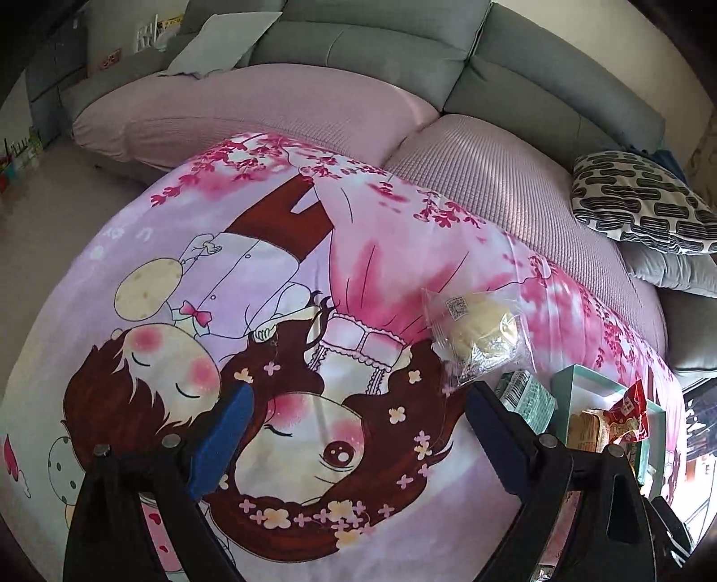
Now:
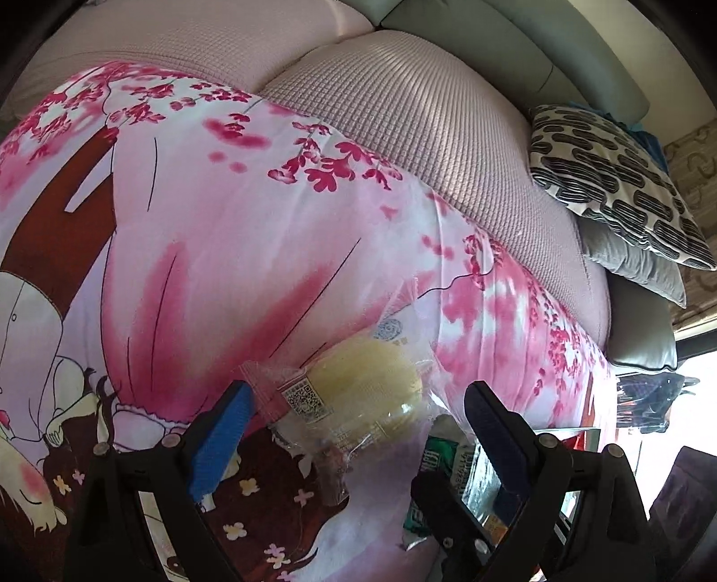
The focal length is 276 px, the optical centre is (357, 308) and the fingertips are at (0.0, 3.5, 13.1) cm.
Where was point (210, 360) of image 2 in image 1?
[397, 298]
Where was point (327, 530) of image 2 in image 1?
[458, 429]
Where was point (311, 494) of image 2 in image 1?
[453, 389]
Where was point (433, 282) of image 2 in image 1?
[512, 278]
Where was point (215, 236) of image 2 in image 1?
[393, 241]
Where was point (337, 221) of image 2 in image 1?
[454, 242]
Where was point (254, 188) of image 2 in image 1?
[408, 221]
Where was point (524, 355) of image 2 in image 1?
[583, 334]
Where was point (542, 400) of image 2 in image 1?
[605, 372]
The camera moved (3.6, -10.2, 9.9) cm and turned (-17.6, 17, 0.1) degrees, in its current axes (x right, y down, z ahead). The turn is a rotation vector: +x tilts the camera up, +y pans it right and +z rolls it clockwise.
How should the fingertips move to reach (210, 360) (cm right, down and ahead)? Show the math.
Match in image 1: (397, 298)
Lens distortion: noticeable, but triangulation still works here
With the camera's turn undone = (397, 298) rotated by (17.6, -17, -0.1) degrees = (314, 209)
Parallax in y = 209 - 360 = -151 px
Pixels from centre = 209 - 308 = -99 px
Depth = (focal length * move down - pixels from centre * move ahead) / parallax = (276 * (-10.2) - (-99) * 9.9) / (-151) = (-2815.2 - (-980.1)) / (-151) = -1835.1 / (-151) = 12.2 cm
Right of the camera ~ -7.3 cm
Down from the camera ~ 2.6 cm
From the fingertips = (right, down, depth) - fingertips = (-7.3, 2.6, 12.2) - (0.0, 3.5, 13.1) = (-7.3, -0.9, -0.9) cm
Would closing now pinch that exact spot? no
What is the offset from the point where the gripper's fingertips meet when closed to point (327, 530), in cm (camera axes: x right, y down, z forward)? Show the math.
Match in image 1: (458, 429)
Lens distortion: too large to triangulate
Depth ~ 11.9 cm
Right of the camera ~ -1.7 cm
Down from the camera ~ 12.7 cm
From the fingertips = (right, down, depth) - fingertips = (-1.7, 12.7, 11.9) - (0.0, 3.5, 13.1) = (-1.7, 9.2, -1.2) cm
Would closing now pinch that exact spot? no
